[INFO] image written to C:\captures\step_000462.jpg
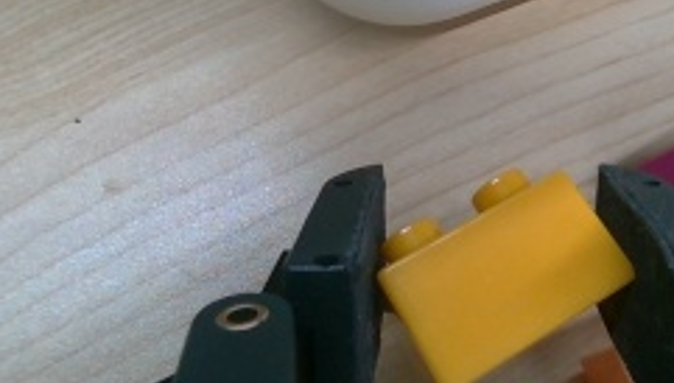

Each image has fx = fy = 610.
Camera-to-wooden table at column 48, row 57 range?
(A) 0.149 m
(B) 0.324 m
(A) 0.149 m
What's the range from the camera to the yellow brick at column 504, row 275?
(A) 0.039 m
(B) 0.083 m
(B) 0.083 m
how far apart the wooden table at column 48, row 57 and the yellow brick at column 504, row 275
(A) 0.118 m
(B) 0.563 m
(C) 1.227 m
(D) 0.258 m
(A) 0.118 m
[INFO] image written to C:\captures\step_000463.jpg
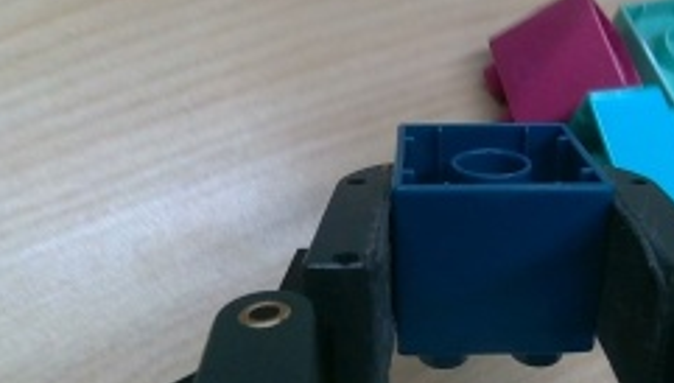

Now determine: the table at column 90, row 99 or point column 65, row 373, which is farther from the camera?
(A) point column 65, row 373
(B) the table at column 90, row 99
(B) the table at column 90, row 99
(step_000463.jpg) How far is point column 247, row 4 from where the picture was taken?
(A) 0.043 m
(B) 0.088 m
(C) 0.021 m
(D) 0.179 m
(D) 0.179 m
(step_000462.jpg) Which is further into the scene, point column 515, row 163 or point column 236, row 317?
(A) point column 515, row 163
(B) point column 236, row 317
(A) point column 515, row 163
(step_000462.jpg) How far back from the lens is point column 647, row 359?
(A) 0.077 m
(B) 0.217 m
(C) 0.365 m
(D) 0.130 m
(A) 0.077 m
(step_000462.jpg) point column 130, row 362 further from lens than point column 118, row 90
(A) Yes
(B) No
(B) No
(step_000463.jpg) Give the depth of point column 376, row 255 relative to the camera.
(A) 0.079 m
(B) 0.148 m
(A) 0.079 m
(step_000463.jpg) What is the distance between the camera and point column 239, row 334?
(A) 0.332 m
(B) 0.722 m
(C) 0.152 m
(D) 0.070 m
(D) 0.070 m
